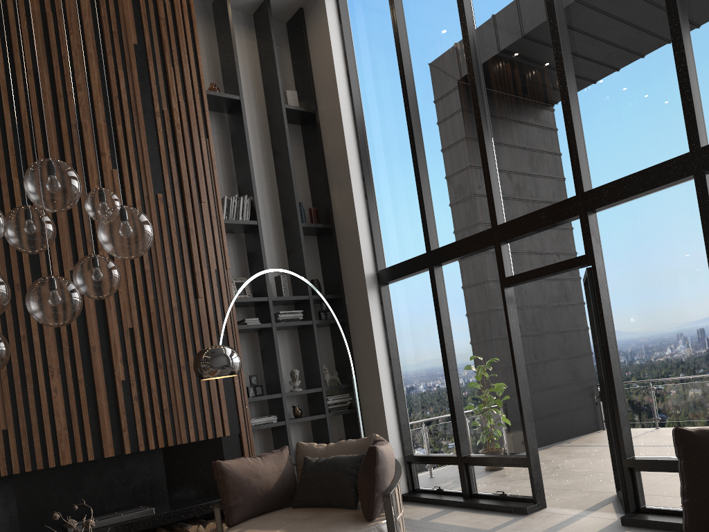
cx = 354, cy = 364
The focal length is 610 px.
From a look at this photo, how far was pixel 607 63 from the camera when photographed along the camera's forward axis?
14.7 feet

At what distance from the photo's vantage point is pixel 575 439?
9.26m

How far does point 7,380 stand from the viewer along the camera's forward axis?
15.6 ft

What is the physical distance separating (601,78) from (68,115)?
4.39m

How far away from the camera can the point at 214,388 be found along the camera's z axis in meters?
5.75

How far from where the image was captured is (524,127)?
202 inches

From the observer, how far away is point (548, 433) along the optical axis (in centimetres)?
910

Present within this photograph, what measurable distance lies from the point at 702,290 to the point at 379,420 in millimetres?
3482

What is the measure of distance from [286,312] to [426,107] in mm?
2525

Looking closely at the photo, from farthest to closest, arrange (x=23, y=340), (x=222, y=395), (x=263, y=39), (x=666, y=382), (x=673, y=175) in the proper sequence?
1. (x=263, y=39)
2. (x=222, y=395)
3. (x=23, y=340)
4. (x=666, y=382)
5. (x=673, y=175)

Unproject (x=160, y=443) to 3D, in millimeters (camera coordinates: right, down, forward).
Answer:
(-1722, 702, 5391)

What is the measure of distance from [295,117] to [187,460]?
13.4 ft

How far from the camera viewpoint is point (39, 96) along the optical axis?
514cm

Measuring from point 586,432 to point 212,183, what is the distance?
6901 millimetres

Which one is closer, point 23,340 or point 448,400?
point 23,340

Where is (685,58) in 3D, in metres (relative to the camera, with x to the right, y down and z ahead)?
(2.16, -2.00, 3.96)

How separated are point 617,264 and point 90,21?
5.02 m

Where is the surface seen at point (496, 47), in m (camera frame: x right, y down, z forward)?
(1.24, -2.76, 5.27)

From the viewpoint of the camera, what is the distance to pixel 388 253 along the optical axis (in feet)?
22.0

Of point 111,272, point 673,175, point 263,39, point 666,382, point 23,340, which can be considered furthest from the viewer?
point 263,39

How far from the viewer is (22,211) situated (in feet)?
9.74

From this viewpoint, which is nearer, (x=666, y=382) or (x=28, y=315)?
(x=666, y=382)

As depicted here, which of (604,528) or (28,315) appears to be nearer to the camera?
(604,528)
